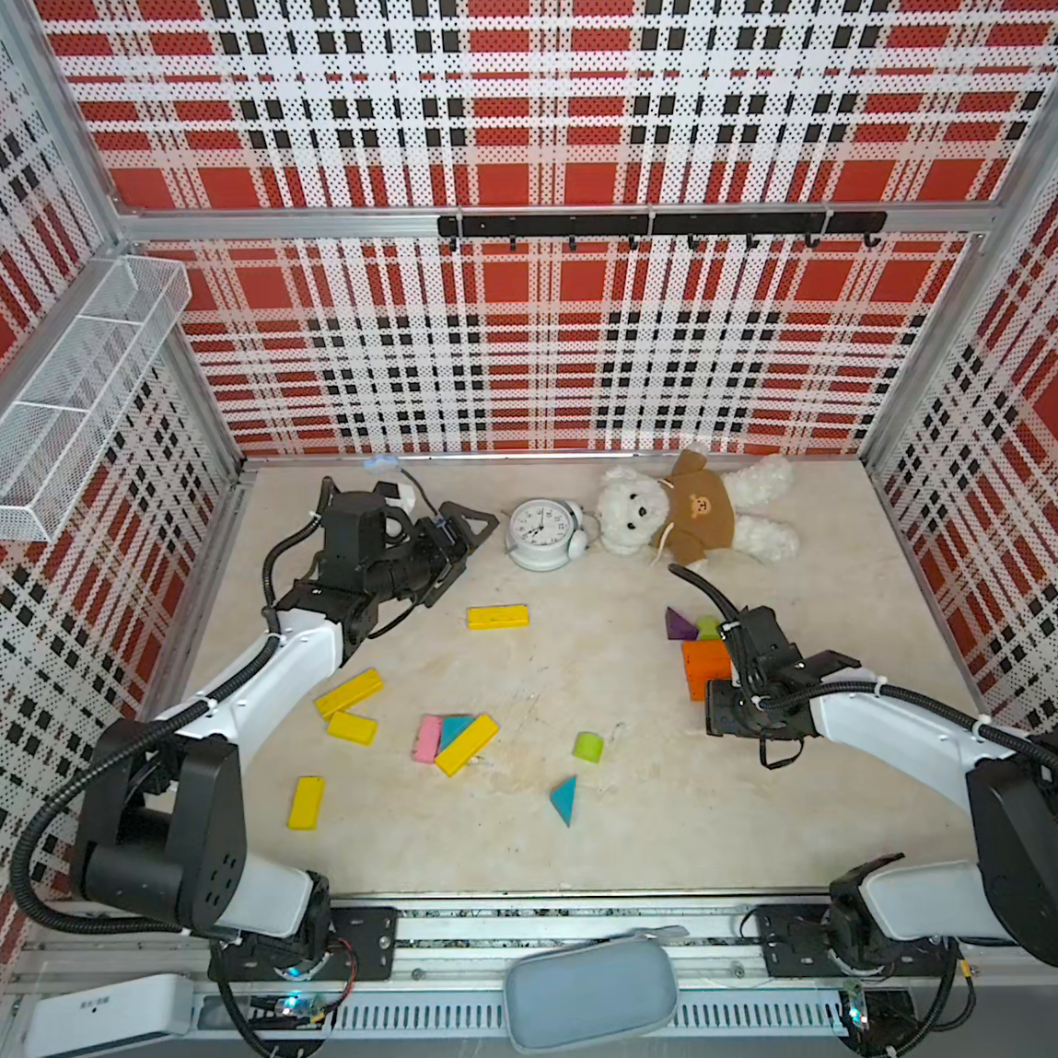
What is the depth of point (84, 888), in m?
0.440
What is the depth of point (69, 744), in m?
0.831
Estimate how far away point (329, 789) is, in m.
0.853
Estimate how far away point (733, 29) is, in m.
0.760
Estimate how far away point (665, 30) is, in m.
0.762
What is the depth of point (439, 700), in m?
0.947
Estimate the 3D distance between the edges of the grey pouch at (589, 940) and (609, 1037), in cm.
8.4
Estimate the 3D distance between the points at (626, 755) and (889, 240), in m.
0.805
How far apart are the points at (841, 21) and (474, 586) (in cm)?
84.2
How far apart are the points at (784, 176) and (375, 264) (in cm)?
57.5
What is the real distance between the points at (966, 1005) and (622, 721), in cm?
45.1
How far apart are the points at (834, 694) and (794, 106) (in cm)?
69.7
